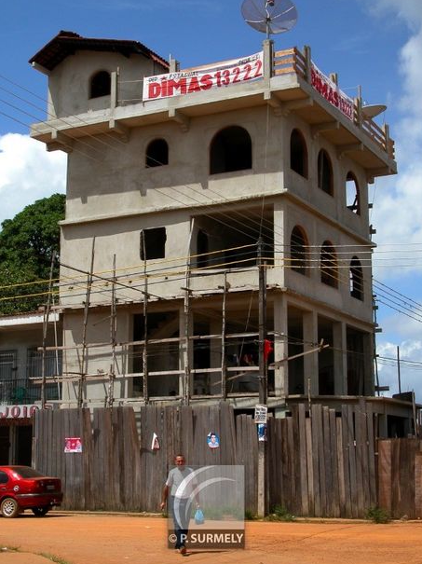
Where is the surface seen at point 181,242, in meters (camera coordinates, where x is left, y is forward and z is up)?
(1.11, 32.40, 1.46)

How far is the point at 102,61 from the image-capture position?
35.3 m

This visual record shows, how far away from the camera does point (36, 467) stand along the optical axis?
87.0 feet

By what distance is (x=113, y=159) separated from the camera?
34.4 meters

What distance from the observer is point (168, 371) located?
101 feet

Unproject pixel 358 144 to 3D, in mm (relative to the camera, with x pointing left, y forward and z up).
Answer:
(-6026, 35668, 5607)

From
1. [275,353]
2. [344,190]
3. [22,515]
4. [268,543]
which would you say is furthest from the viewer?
[344,190]

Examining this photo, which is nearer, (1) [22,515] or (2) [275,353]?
(1) [22,515]

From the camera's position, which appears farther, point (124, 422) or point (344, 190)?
point (344, 190)

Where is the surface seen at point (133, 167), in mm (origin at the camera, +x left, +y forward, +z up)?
(3016, 33937, 4469)

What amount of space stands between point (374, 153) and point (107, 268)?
12.4 metres

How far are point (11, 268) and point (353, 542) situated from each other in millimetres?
38624

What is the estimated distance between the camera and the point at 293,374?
37.7 meters

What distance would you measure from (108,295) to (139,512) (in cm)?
1077

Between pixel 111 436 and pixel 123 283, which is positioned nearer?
pixel 111 436

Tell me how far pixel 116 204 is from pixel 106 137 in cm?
277

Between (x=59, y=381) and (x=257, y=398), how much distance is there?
7.53 metres

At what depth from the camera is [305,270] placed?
3346cm

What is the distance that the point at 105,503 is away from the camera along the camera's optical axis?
82.5 ft

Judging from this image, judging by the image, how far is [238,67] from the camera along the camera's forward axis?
1232 inches

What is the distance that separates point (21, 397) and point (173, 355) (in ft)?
22.6

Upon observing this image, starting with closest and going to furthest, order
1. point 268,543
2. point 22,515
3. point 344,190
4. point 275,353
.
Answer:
point 268,543, point 22,515, point 275,353, point 344,190

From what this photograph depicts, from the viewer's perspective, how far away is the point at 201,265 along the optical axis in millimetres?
33778
